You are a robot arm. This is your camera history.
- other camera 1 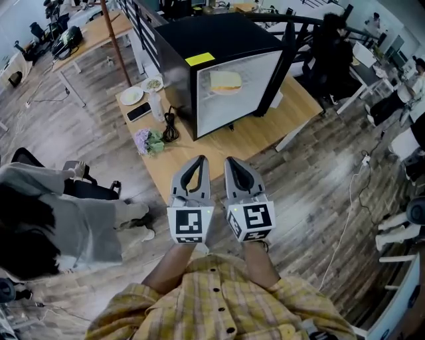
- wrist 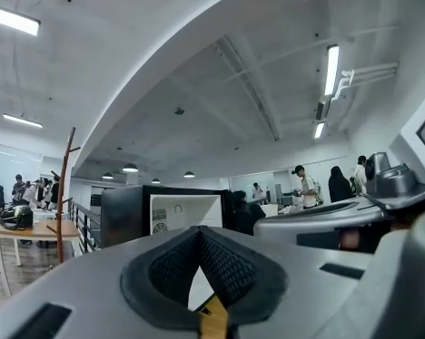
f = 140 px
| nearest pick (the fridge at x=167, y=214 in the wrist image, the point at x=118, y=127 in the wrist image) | fridge at x=167, y=214 in the wrist image |
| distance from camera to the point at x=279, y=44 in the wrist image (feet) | 5.2 |
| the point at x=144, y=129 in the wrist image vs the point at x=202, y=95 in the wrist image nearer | point at x=202, y=95 in the wrist image |
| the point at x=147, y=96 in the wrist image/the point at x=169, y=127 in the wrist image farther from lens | point at x=169, y=127 in the wrist image |
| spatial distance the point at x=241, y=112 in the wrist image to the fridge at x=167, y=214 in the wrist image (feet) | 11.3 |
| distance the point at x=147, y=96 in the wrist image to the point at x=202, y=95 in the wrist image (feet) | 3.8 |
